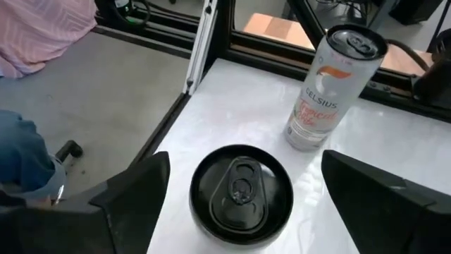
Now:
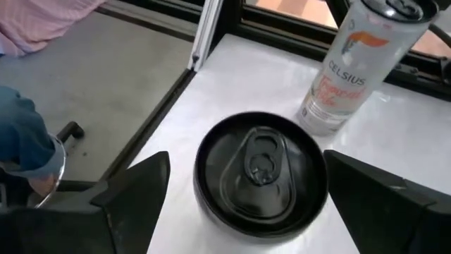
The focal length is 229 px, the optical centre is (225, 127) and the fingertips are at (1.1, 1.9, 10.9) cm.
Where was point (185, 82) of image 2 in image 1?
[181, 106]
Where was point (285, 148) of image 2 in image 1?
[260, 174]
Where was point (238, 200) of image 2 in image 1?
[224, 217]
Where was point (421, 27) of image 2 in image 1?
[377, 61]
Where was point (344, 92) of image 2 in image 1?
[321, 114]
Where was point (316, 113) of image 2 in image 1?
[299, 131]
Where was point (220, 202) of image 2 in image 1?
[211, 219]
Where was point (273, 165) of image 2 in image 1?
[251, 188]
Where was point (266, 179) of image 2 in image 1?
[245, 199]
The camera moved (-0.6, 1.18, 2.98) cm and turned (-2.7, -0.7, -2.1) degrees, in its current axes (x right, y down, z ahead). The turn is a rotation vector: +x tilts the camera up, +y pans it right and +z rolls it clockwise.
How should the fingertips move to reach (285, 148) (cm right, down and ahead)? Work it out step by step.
In image 1: (260, 174)
Lens distortion: small
Corrected for the turn = (260, 174) rotated by (2.7, 0.7, 2.1) degrees = (261, 164)
Disparity in x = 261 - 285 = -24 px
Pixels from centre = 261 - 225 = 36 px
Depth = (focal length × move right - pixels from centre × move ahead) / disparity = (229 × (-0.6) - 36 × 2.98) / (-24) = (-137.4 - 107.28) / (-24) = -244.68 / (-24) = 10.2 cm
Right of the camera = (x - centre x) × depth / focal length = (285 - 225) × 10.2 / 229 = 2.7 cm
Down from the camera = (y - centre y) × depth / focal length = (148 - 127) × 10.2 / 229 = 0.9 cm
From the fingertips = (right, down, depth) - fingertips = (2.7, 0.9, 10.2) - (1.1, 1.9, 10.9) = (1.6, -1.0, -0.7) cm
Would closing now pinch that exact spot? maybe
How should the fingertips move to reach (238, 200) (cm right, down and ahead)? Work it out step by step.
In image 1: (224, 217)
Lens distortion: small
Corrected for the turn = (224, 217) rotated by (2.7, 0.7, 2.1) degrees = (224, 205)
Disparity in x = 224 - 238 = -14 px
Pixels from centre = 224 - 225 = -1 px
Depth = (focal length × move right - pixels from centre × move ahead) / disparity = (229 × (-0.6) - (-1) × 2.98) / (-14) = (-137.4 - (-2.98)) / (-14) = -134.42 / (-14) = 9.6 cm
Right of the camera = (x - centre x) × depth / focal length = (238 - 225) × 9.6 / 229 = 0.5 cm
Down from the camera = (y - centre y) × depth / focal length = (200 - 127) × 9.6 / 229 = 3.1 cm
From the fingertips = (right, down, depth) - fingertips = (0.5, 3.1, 9.6) - (1.1, 1.9, 10.9) = (-0.6, 1.2, -1.3) cm
Would closing now pinch that exact spot? yes
